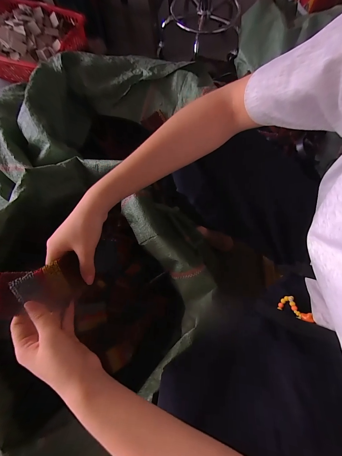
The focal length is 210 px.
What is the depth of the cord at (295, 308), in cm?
37.7
